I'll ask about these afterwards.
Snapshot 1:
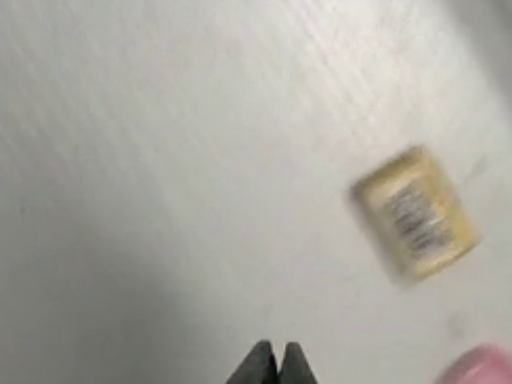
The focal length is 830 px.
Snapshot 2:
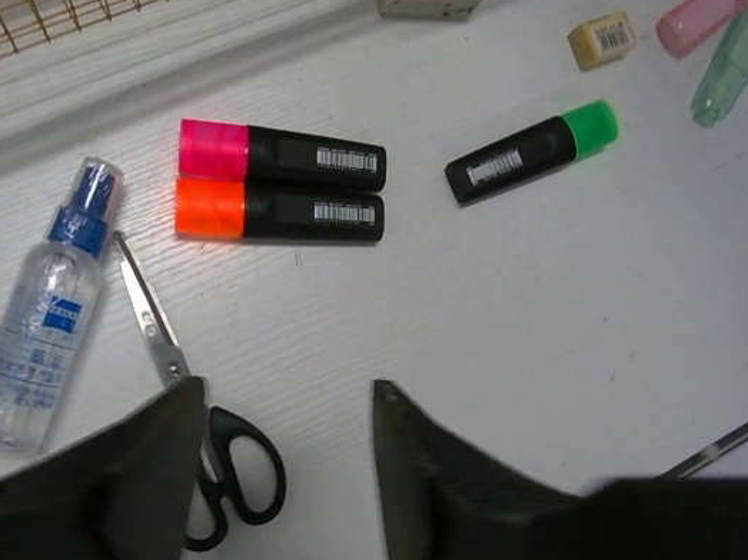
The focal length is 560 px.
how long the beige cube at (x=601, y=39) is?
around 1.5 in
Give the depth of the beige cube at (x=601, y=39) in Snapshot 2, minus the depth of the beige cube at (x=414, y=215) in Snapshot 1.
3.4 in
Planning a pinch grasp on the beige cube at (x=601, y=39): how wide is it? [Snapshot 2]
around 1.0 in
